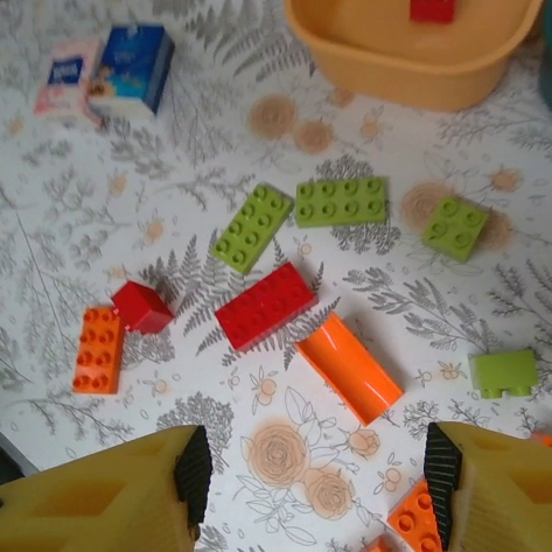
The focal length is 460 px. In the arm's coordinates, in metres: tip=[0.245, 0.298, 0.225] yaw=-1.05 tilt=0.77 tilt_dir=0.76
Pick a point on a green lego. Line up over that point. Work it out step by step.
Green lego: pixel (453, 230)
Where the gripper would land: (389, 423)
Offset right in the picture ≈ 0.049 m
Offset up in the picture ≈ 0.117 m
Picture right, in the arm's axes = (cos(yaw), sin(yaw)) = (cos(-1.05), sin(-1.05)) = (0.498, -0.867)
Picture up, in the arm's axes = (-sin(yaw), cos(yaw)) = (0.867, 0.498)
Move = offset right × picture right + offset up × picture up = 0.049 × (0.498, -0.867) + 0.117 × (0.867, 0.498) = (0.126, 0.016) m
Target = tip + move = (0.245, 0.298) + (0.126, 0.016) = (0.371, 0.314) m
Length of the move = √(0.126² + 0.016²) = 0.127 m
Lined up before moving (within 0.02 m)? 0.127 ≥ 0.02, so no
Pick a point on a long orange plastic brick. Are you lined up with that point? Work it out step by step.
Long orange plastic brick: pixel (100, 342)
Where the gripper would land: (389, 423)
Offset right in the picture ≈ -0.203 m
Offset up in the picture ≈ 0.058 m
Picture right, in the arm's axes = (cos(yaw), sin(yaw)) = (cos(-1.05), sin(-1.05)) = (0.498, -0.867)
Picture up, in the arm's axes = (-sin(yaw), cos(yaw)) = (0.867, 0.498)
Move = offset right × picture right + offset up × picture up = -0.203 × (0.498, -0.867) + 0.058 × (0.867, 0.498) = (-0.051, 0.205) m
Target = tip + move = (0.245, 0.298) + (-0.051, 0.205) = (0.194, 0.503) m
Length of the move = √((-0.051)² + 0.205²) = 0.211 m
Lined up (within 0.02 m)? 0.211 ≥ 0.02, so no
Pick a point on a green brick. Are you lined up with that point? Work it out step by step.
Green brick: pixel (266, 208)
Where the gripper would land: (389, 423)
Offset right in the picture ≈ -0.079 m
Offset up in the picture ≈ 0.150 m
Picture right, in the arm's axes = (cos(yaw), sin(yaw)) = (cos(-1.05), sin(-1.05)) = (0.498, -0.867)
Picture up, in the arm's axes = (-sin(yaw), cos(yaw)) = (0.867, 0.498)
Move = offset right × picture right + offset up × picture up = -0.079 × (0.498, -0.867) + 0.150 × (0.867, 0.498) = (0.091, 0.143) m
Target = tip + move = (0.245, 0.298) + (0.091, 0.143) = (0.336, 0.441) m
Length of the move = √(0.091² + 0.143²) = 0.169 m
Lined up (within 0.02 m)? 0.169 ≥ 0.02, so no
